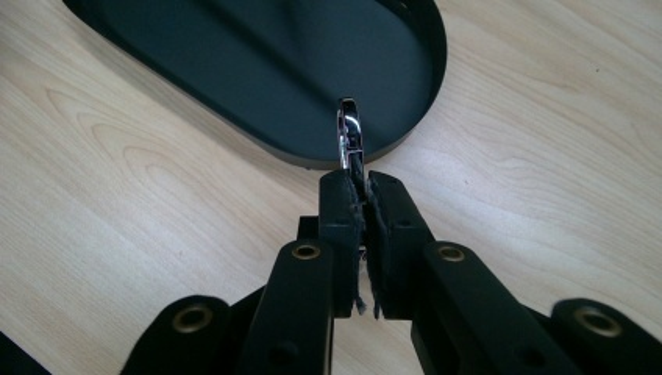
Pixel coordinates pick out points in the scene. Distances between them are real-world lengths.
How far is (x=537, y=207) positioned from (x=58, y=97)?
1.146 feet

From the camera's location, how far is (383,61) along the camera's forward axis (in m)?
0.25

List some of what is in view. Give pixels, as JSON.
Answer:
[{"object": "small shiny metal clasp", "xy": [348, 136]}]

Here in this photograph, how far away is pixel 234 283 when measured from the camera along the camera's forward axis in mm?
223

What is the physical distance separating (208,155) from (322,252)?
18.8 cm

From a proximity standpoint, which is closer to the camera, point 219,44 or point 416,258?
point 416,258

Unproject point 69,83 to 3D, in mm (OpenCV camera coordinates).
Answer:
(-191, -76, 247)

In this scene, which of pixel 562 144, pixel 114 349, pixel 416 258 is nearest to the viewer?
pixel 416 258

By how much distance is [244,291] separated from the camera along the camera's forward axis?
0.728 ft

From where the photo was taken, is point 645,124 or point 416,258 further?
point 645,124

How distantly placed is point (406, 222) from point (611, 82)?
0.27 m

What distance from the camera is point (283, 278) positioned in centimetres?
6.4

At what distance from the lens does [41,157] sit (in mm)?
238

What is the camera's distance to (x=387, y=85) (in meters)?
0.24

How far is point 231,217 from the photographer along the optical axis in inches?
9.07

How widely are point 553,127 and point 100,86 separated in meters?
0.33

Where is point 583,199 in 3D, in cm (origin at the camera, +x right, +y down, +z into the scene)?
(17.4, 0.8, 23.2)

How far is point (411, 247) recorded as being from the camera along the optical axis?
3.05 inches
